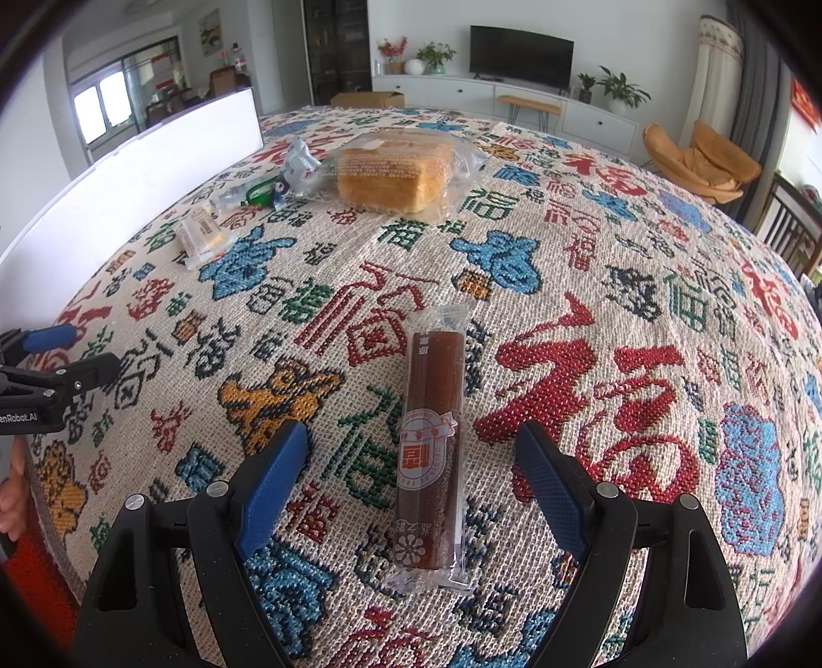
### The brown bar remains still. In the picture, must the bread travel down or up to get to it?
down

### Look at the brown bar: is the woven cloth near [632, 321] to its left or its right in the photo?
right

### Measured from the camera, is the brown bar closer or farther than the bread?
closer

### Is the woven cloth near [632, 321] at a smaller or larger distance from the camera than the brown bar? Say closer or farther.
farther

### Does the brown bar span more than 50 mm in width? Reply YES or NO.
NO

### right or left: where does the bread have to go to get to the woven cloth near [632, 321]?
right

### Moving the woven cloth near [632, 321] toward the bread: up or down, as seen in the picture?
up

